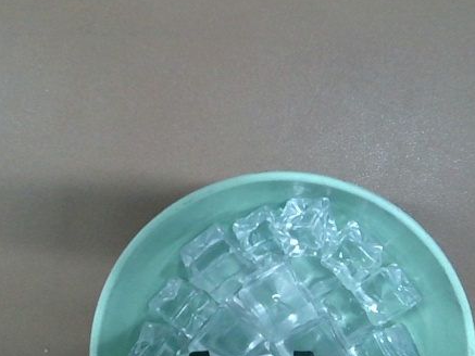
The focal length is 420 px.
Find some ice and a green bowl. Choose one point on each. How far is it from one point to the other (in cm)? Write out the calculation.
Ice: pixel (386, 293), depth: about 16.4 cm
Green bowl: pixel (441, 326), depth: about 15.5 cm
Difference across the image: about 2.1 cm
Depth difference = 16.4 - 15.5 = 0.9 cm
Total distance = sqrt(difference across the image^2 + depth difference^2) = sqrt(2.1^2 + 0.9^2) = 2.3 cm
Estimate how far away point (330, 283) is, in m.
0.165
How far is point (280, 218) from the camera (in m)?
0.161
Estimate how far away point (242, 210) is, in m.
0.163
